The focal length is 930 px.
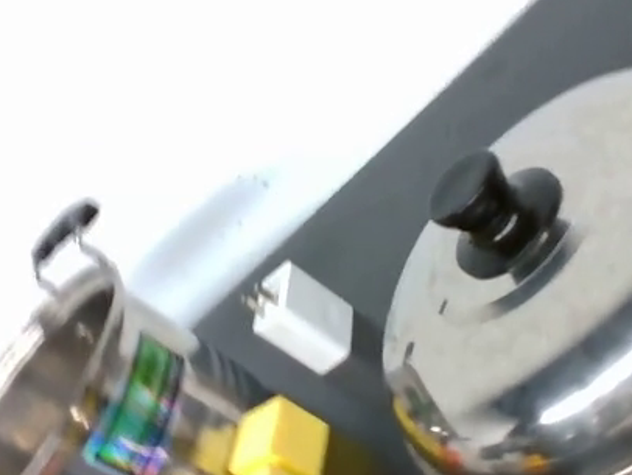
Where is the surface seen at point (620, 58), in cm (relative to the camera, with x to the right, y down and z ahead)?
(14.9, -8.8, 46.7)

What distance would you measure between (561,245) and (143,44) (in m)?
0.410

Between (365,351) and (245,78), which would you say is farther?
(245,78)

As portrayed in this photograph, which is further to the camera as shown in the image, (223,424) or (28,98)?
(28,98)

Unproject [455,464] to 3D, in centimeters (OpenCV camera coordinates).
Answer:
(5.3, 8.7, 35.5)

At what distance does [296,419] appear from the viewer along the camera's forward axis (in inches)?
17.90

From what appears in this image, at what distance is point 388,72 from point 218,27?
126 millimetres

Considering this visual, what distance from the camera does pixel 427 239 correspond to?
0.443 meters

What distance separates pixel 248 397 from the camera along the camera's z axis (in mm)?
489

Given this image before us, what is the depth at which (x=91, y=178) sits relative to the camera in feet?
2.433

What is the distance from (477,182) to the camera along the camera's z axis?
365 mm

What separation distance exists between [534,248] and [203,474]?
0.189 metres

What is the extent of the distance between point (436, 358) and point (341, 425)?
3.65 inches

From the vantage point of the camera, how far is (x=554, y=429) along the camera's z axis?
322 mm

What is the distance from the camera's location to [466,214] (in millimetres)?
365

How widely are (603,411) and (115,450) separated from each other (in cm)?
21.3

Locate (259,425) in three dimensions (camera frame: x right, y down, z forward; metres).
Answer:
(-0.028, 0.092, 0.452)

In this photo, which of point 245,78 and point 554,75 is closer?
point 554,75

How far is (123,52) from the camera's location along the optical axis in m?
0.679

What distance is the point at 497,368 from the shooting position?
0.349 meters

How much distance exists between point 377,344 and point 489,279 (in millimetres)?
115
